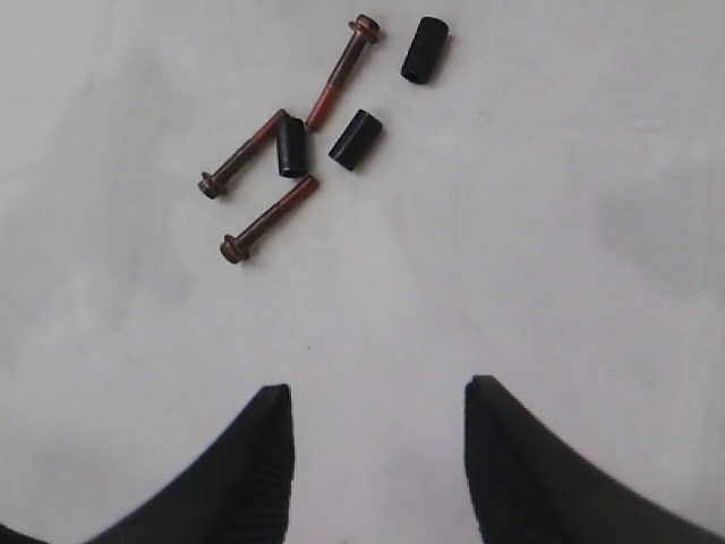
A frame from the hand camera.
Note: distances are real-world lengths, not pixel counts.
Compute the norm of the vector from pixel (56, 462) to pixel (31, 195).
My estimate is 7.8 inches.

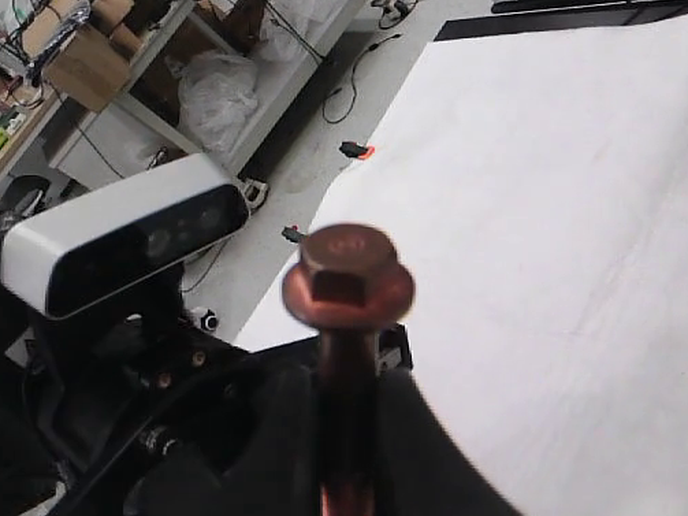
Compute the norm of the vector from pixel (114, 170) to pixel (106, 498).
My estimate is 107.3 inches.

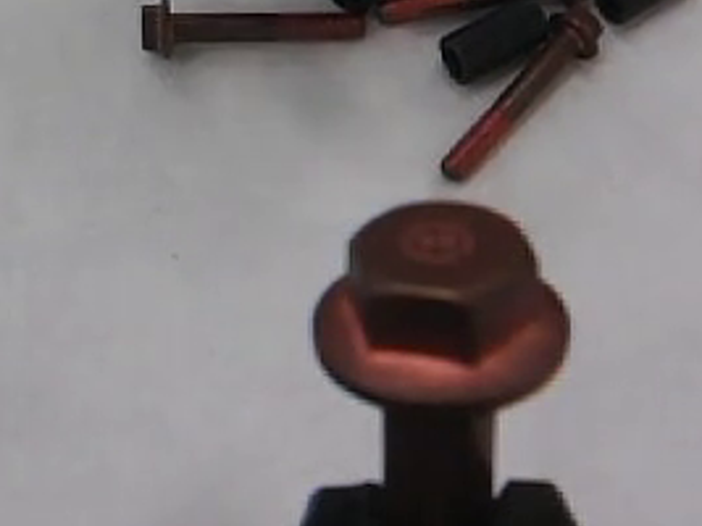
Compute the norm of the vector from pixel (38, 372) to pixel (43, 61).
My estimate is 4.2 inches.

